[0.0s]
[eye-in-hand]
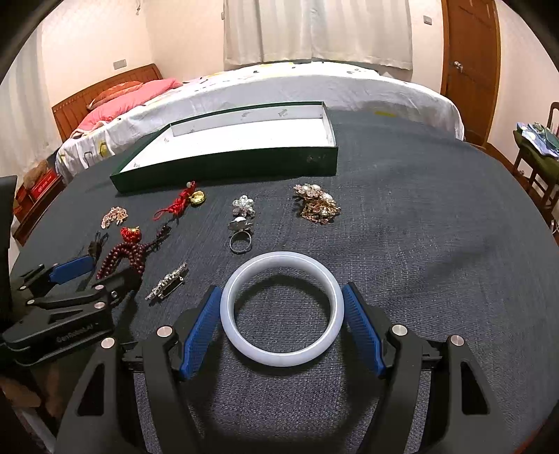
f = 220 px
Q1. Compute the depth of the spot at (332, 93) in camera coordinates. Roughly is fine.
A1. 46 cm.

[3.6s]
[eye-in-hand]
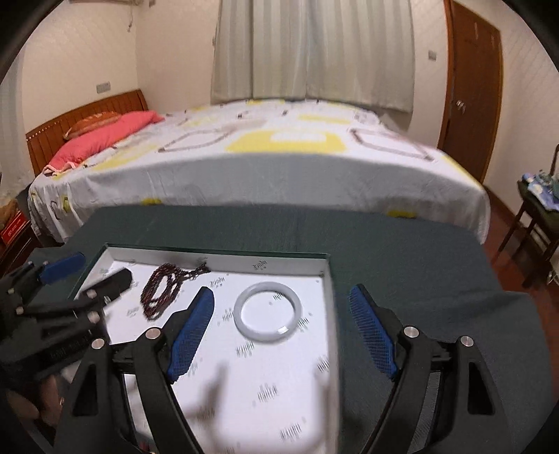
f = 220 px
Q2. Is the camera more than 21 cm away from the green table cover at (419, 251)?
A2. Yes.

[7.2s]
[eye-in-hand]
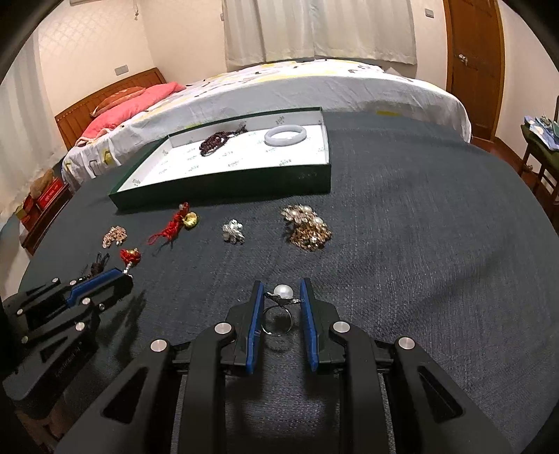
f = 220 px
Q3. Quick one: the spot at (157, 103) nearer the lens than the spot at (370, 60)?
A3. Yes.

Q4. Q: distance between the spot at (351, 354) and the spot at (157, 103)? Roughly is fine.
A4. 153 cm.

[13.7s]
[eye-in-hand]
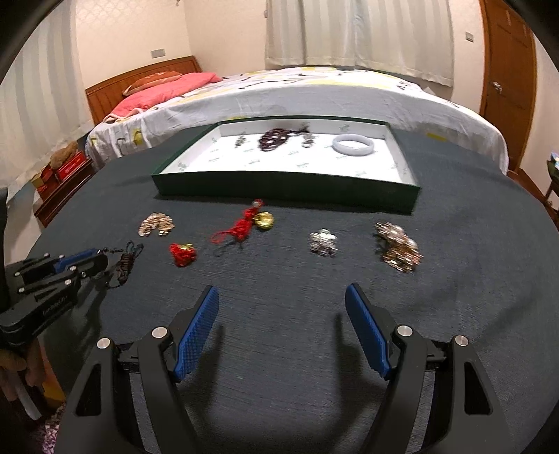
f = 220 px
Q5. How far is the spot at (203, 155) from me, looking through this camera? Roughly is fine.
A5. 34 cm.

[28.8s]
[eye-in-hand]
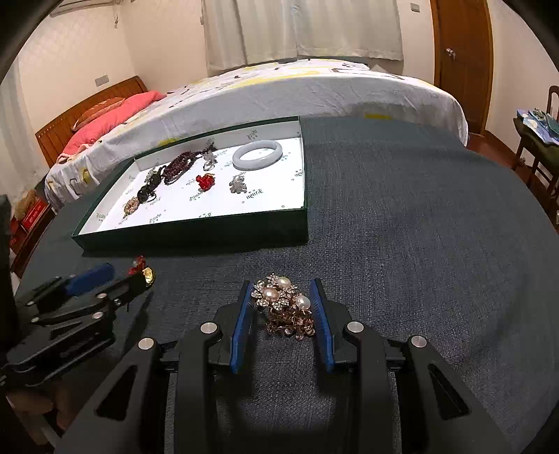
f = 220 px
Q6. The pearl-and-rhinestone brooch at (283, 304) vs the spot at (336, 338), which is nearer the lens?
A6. The spot at (336, 338).

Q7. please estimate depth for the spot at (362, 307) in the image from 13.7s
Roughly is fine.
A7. 9 cm.

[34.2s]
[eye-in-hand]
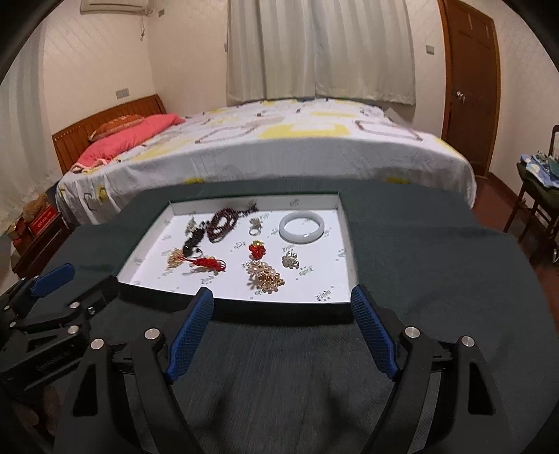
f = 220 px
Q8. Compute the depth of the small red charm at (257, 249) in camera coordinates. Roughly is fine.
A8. 28 cm.

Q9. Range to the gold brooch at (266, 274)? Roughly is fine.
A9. 26 cm.

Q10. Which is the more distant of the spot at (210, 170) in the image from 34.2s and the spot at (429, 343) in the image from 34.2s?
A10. The spot at (210, 170) in the image from 34.2s.

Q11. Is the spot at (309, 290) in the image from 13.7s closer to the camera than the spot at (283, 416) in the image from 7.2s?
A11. No.

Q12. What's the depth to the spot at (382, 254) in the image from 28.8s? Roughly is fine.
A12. 15 cm.

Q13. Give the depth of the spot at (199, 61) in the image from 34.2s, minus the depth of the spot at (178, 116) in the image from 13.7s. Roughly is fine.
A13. 79 cm.

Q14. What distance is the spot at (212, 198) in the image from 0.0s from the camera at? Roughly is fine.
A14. 22 cm.

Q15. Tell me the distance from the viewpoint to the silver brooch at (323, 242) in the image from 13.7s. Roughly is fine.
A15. 17 cm.

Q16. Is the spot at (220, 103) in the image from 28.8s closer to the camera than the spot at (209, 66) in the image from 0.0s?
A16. Yes.

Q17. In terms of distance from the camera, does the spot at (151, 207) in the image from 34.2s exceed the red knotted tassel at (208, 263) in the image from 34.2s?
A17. Yes.

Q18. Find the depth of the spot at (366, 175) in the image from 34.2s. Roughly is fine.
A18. 49 cm.

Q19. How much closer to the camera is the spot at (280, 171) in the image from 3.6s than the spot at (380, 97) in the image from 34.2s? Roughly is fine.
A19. 97 cm.

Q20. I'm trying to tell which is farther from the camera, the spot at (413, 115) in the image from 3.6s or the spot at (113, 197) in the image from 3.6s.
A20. The spot at (413, 115) in the image from 3.6s.

